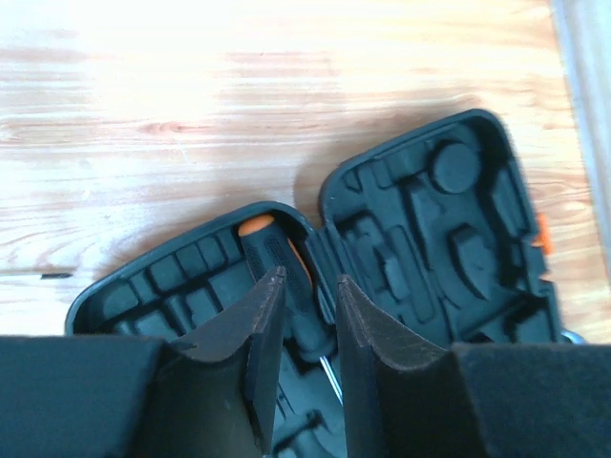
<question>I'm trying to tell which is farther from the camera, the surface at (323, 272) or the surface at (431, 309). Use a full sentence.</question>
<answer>Between the surface at (323, 272) and the surface at (431, 309), the object deeper in the scene is the surface at (431, 309).</answer>
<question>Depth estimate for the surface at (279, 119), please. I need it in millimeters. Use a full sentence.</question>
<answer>The camera is separated from the surface at (279, 119) by 235 mm.</answer>
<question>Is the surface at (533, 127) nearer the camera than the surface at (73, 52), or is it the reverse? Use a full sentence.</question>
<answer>In the depth comparison of the surface at (533, 127) and the surface at (73, 52), the closer one is the surface at (73, 52).</answer>
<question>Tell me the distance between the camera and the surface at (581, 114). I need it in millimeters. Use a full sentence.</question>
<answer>The surface at (581, 114) lies at roughly 304 mm from the camera.</answer>
